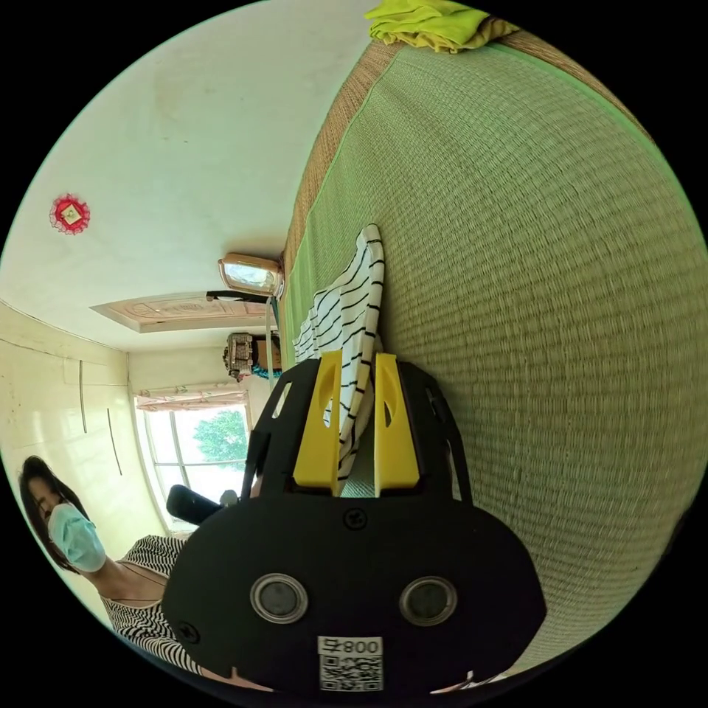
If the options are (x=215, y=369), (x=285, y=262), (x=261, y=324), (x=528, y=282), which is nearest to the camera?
(x=528, y=282)

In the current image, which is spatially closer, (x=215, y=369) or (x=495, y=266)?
(x=495, y=266)

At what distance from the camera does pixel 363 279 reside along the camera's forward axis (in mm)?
230

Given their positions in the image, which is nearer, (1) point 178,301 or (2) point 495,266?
(2) point 495,266

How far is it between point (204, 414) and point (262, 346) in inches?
65.39

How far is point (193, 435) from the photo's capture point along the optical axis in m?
2.692

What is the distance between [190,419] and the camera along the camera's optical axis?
2.683m

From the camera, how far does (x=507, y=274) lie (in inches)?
3.74

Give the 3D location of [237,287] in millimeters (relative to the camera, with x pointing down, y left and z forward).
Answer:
(-469, 764, 1158)

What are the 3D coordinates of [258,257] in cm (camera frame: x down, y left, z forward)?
(-56.3, 53.1, 96.8)

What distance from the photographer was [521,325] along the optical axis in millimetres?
93

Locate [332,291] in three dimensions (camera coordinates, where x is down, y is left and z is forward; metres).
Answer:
(-0.114, 0.040, 0.327)

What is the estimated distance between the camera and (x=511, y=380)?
101 millimetres

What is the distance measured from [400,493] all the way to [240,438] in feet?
12.421

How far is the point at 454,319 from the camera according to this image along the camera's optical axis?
13.7 centimetres

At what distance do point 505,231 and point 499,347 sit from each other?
2.79 inches

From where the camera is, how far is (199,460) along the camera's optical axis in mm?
2713

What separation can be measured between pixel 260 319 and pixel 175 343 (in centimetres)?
150.2

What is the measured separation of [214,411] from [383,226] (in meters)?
3.682

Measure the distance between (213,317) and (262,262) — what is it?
1512 mm

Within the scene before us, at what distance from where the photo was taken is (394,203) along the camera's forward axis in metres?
0.178

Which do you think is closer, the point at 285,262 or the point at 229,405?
the point at 285,262

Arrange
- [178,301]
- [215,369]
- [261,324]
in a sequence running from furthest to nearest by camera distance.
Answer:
[215,369], [261,324], [178,301]
